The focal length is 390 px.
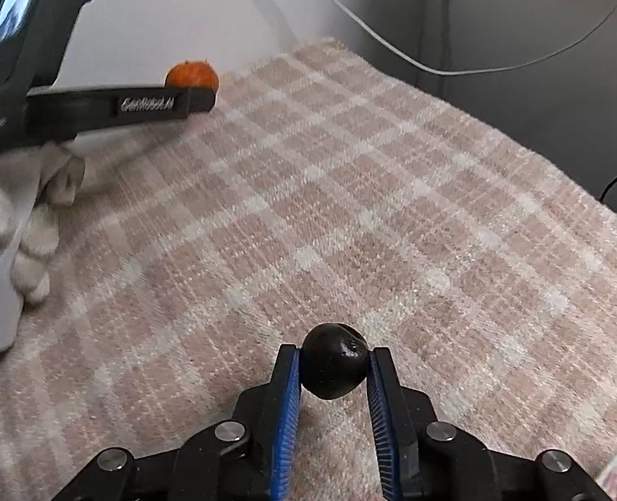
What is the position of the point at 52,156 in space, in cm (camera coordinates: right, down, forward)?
(-12.4, -4.6, 15.2)

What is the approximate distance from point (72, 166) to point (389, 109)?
208 millimetres

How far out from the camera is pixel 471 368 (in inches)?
5.68

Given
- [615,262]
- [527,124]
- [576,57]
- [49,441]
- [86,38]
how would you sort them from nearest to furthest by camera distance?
[49,441]
[615,262]
[86,38]
[576,57]
[527,124]

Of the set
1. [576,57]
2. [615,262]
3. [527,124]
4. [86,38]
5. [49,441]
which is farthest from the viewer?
[527,124]

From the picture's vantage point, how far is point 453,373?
0.144 meters

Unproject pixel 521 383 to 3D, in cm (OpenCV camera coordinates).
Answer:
(8.8, 5.5, 13.6)

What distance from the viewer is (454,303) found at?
0.164 metres

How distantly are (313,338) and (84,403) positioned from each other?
0.398 feet

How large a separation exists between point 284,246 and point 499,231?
112mm

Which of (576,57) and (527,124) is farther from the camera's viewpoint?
(527,124)

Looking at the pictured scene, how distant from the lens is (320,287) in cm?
17.7

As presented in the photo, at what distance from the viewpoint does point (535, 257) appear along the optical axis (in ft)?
0.563

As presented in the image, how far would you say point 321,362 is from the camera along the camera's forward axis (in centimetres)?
11.2

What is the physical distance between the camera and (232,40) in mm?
299

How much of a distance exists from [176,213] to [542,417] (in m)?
0.214

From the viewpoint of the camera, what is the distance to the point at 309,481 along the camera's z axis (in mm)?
125

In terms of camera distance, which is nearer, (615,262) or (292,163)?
(615,262)

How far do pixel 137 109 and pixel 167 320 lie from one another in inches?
3.89

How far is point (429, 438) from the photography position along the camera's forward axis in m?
0.072

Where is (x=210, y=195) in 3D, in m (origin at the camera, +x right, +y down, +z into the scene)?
(-0.058, -0.032, 0.222)

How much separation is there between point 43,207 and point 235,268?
0.109m
